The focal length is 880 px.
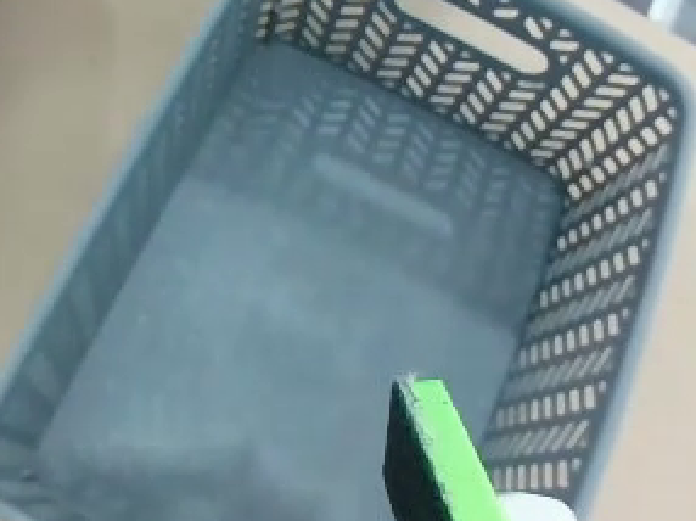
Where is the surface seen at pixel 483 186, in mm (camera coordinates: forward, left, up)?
(498, -77, 41)

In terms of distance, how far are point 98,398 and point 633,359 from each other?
24.7 cm

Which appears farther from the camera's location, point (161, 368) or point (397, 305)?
point (397, 305)

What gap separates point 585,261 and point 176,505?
236 millimetres

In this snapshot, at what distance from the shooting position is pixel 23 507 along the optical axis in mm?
301

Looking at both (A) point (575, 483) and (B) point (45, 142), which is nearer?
(A) point (575, 483)

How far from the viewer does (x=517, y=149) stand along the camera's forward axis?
1.651 ft

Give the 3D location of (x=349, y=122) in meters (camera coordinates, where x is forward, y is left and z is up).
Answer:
(0.488, -0.002, 0.076)

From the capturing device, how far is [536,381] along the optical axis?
0.432 metres

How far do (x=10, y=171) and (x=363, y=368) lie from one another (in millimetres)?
210

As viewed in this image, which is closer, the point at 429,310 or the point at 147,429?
the point at 147,429

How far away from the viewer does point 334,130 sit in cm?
48.4

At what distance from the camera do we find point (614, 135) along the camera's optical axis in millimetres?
454

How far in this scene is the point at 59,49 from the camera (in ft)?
1.514

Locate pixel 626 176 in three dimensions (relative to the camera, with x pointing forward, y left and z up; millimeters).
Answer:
(442, -145, 41)

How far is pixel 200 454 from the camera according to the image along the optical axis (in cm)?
41.9

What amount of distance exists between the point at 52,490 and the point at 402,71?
28.5cm

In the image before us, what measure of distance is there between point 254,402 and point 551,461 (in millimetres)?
148

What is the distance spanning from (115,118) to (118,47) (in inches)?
1.73

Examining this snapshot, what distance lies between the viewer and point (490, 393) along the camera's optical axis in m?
0.465

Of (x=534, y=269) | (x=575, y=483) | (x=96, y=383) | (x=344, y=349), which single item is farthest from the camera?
(x=534, y=269)

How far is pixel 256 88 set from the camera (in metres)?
0.479

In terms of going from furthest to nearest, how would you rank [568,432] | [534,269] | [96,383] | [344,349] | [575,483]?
[534,269], [344,349], [96,383], [568,432], [575,483]
